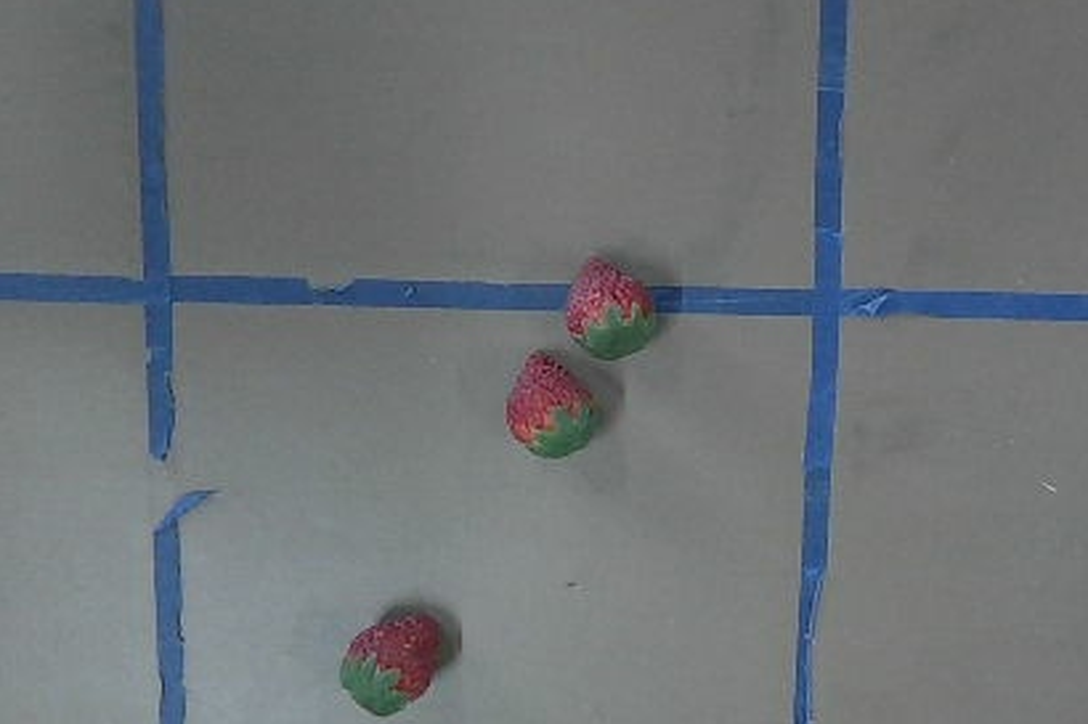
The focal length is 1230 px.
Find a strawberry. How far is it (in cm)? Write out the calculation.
Position in the image: (614, 314)
Edge pixels: (571, 290), (650, 338)
Size in pixels = √((650 - 571)² + (338 - 290)²) = 92 px
Real size ≈ 3.2 cm
Distance = focal length × real size / size in pixels = 1230 × 3.2 / 92 = 42.8 cm
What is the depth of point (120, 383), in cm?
45.1
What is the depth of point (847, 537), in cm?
46.7
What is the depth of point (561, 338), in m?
0.454
